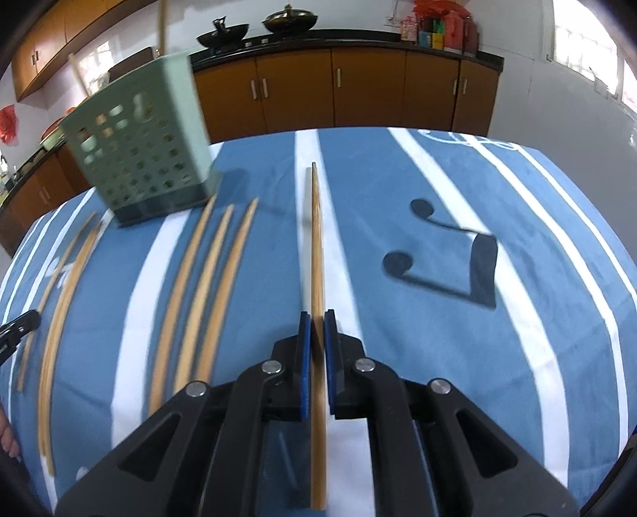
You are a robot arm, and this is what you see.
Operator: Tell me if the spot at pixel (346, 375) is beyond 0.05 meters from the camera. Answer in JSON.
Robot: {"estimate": true}
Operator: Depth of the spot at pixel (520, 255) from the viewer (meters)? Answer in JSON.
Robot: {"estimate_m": 0.153}
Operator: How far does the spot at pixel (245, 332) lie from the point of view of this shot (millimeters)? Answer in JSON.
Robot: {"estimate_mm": 130}
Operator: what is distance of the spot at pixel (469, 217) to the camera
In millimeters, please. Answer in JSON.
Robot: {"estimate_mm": 183}
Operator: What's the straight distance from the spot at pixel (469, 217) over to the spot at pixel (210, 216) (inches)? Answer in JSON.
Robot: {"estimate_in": 9.0}
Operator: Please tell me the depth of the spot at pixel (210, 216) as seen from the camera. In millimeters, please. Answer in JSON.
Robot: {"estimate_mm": 199}
